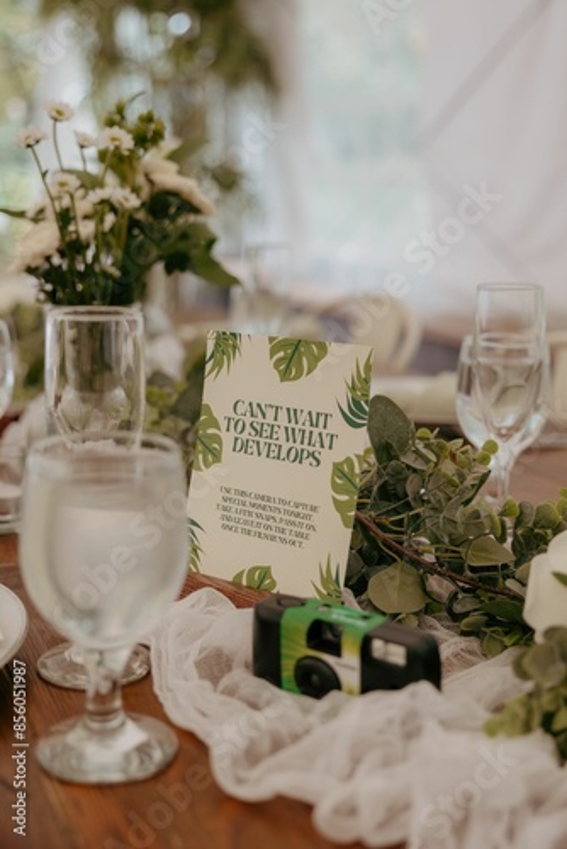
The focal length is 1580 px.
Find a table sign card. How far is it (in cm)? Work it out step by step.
Location: (277, 461)
Endpoints: (267, 586), (287, 338)
Apparent span = √((287 − 267)² + (586 − 338)²) = 249 px
Physical span ≈ 15.8 cm
Depth = focal length × physical span ÷ apparent span = 1580 × 15.8 ÷ 249 = 100.3 cm
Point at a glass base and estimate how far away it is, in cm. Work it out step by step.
Location: (107, 751)
Endpoints: (36, 754), (177, 746)
Apparent span = √((177 − 36)² + (754 − 746)²) = 141 px
Physical span ≈ 7.7 cm
Depth = focal length × physical span ÷ apparent span = 1580 × 7.7 ÷ 141 = 86.3 cm
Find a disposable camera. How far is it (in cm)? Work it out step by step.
Location: (338, 649)
Endpoints: (253, 635), (440, 663)
Apparent span = √((440 − 253)² + (663 − 635)²) = 189 px
Physical span ≈ 10.6 cm
Depth = focal length × physical span ÷ apparent span = 1580 × 10.6 ÷ 189 = 88.6 cm
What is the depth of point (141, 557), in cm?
81.8
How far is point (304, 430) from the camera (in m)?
0.993
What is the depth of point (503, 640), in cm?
96.1
